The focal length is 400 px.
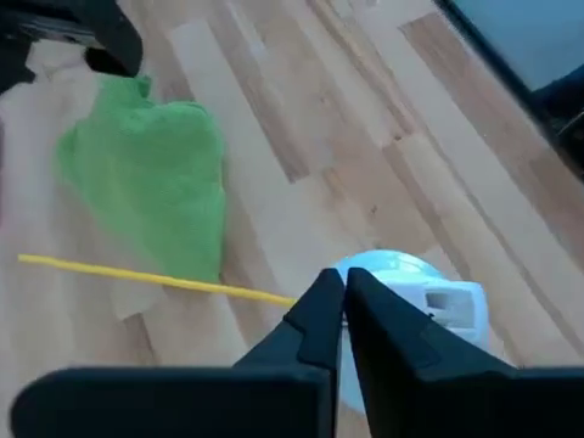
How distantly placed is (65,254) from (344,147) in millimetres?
259

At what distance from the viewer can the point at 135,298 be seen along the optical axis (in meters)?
0.326

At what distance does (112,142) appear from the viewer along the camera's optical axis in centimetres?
29.5

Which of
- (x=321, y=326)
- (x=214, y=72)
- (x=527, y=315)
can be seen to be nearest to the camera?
(x=321, y=326)

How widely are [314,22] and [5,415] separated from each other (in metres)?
0.436

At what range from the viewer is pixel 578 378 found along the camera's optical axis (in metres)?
0.034

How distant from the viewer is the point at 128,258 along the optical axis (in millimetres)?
338

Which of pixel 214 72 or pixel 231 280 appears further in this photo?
pixel 214 72

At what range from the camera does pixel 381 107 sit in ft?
1.193

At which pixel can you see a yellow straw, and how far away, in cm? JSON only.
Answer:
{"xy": [139, 276], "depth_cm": 33.1}

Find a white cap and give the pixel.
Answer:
(472, 312)

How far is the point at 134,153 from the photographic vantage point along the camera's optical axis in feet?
0.966

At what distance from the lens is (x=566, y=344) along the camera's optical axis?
0.280 m

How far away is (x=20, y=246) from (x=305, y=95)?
11.32 inches

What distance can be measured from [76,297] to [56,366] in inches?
2.13

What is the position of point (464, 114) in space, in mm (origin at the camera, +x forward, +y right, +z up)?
(352, 157, 95)

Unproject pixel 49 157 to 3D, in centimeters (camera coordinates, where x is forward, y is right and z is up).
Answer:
(38.0, -22.7, 5.7)

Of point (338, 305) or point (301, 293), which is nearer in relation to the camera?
point (338, 305)

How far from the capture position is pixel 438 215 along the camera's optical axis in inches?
12.69
